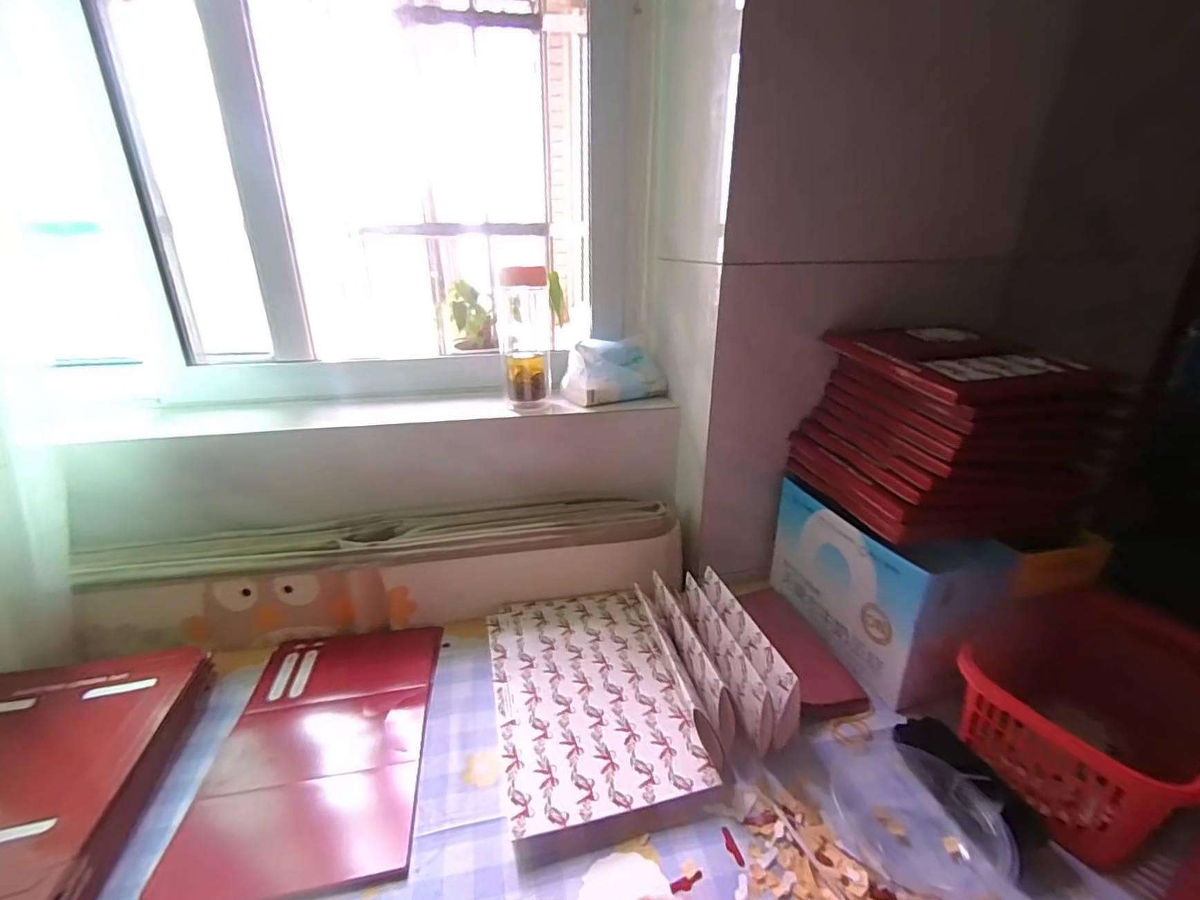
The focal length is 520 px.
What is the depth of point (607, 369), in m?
0.70
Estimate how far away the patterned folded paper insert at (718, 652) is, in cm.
53.3
